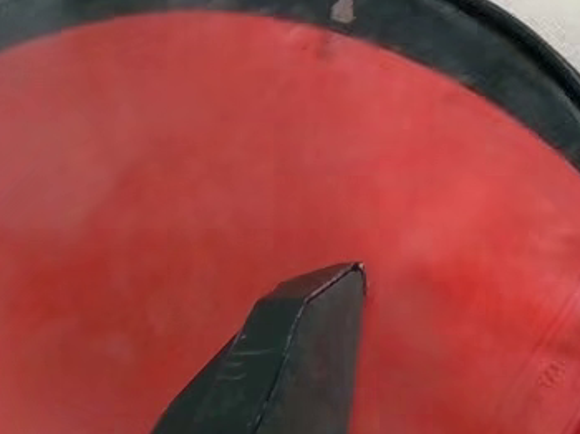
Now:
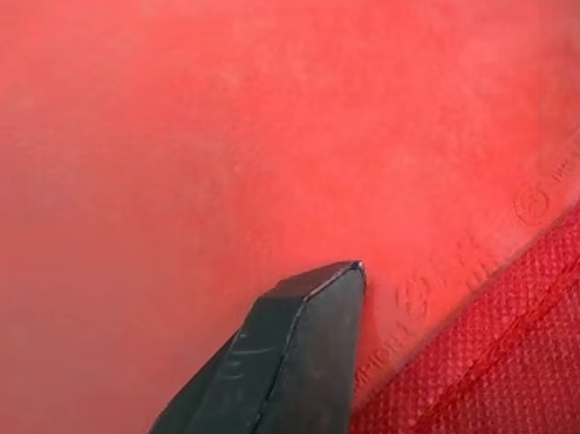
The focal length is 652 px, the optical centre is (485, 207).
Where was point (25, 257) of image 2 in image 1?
out of view
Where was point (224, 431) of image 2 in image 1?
on the gripper
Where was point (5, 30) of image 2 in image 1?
out of view
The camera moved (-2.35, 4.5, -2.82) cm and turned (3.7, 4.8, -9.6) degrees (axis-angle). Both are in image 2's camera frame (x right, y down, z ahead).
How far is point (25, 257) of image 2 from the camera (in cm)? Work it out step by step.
In image 1: out of view, so can't triangulate
Depth ≈ 9.8 cm
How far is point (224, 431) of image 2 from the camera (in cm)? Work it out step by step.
In image 1: it moves with the camera, so can't triangulate
Depth ≈ 6.1 cm
